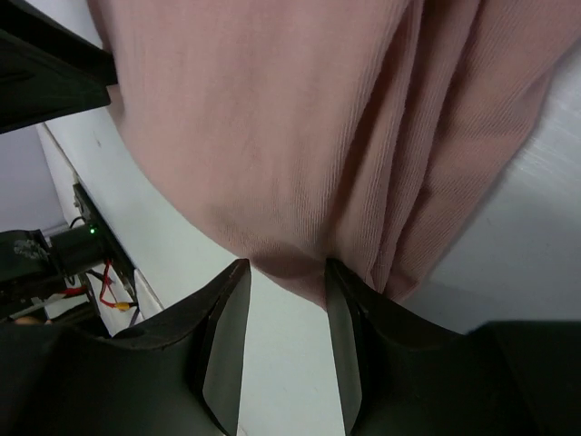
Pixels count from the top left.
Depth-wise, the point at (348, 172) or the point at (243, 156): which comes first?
The point at (348, 172)

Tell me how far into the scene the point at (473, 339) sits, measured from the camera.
3.5 centimeters

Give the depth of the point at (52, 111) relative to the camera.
19.8 centimeters

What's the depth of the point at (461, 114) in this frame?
9.1 centimeters

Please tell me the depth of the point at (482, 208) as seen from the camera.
9.6 centimeters

